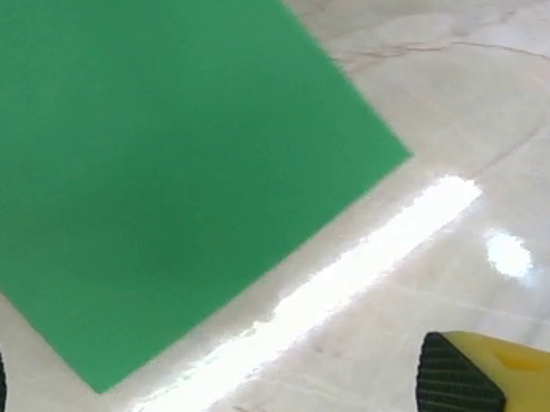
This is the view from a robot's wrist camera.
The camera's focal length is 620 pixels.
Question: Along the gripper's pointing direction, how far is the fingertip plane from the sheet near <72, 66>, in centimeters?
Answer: 5.2

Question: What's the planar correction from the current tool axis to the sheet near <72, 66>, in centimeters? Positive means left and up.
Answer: +2.8, +2.9

